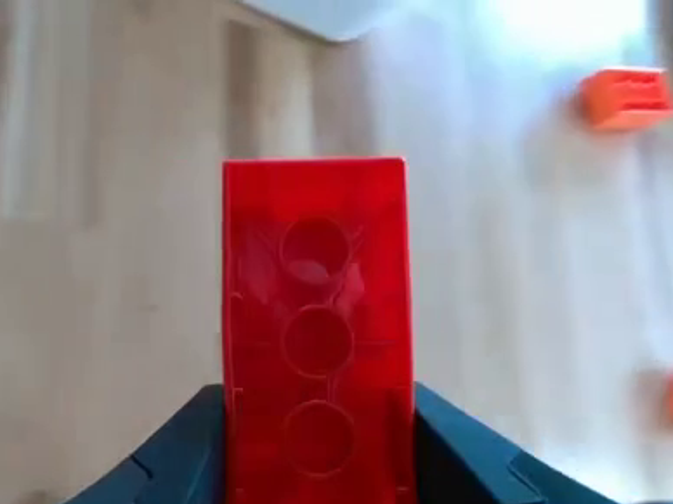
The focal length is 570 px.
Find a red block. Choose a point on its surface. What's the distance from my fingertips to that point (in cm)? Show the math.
Where the fingertips would meet: pixel (310, 410), depth ≈ 10.9 cm
Red block: pixel (314, 347), depth ≈ 9.3 cm
Ahead = object depth - fingertip depth = 9.3 - 10.9 = -1.6 cm
Right of the fingertips ≈ -0.1 cm
Down from the fingertips ≈ -1.3 cm
Straight-line distance = √(ahead² + right² + down²) = √((-1.6)² + (-0.1)² + (-1.3)²) = 2.1 cm
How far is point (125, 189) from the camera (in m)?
0.222
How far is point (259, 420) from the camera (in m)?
0.092
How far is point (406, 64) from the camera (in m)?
0.309
